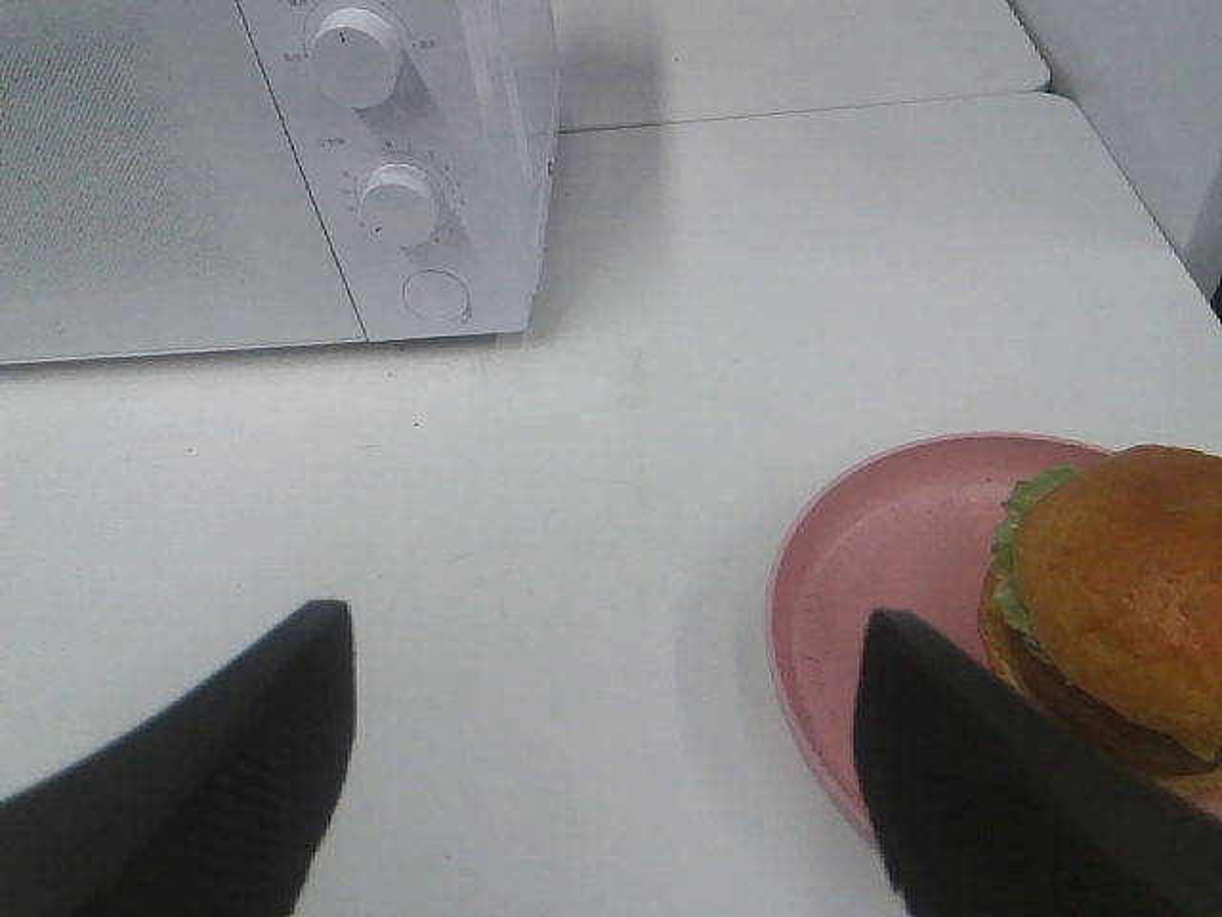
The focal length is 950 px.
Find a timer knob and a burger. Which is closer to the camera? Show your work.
Timer knob: at (401, 199), depth ≈ 44.6 cm
Burger: at (1100, 600), depth ≈ 26.7 cm
Depths: 26.7 < 44.6
Closer: burger
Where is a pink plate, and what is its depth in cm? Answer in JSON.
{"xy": [898, 535], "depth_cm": 41.7}
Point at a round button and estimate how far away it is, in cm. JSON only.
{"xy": [354, 48], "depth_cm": 39.4}
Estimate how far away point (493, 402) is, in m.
0.515
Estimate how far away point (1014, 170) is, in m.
0.609
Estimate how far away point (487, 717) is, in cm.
39.0
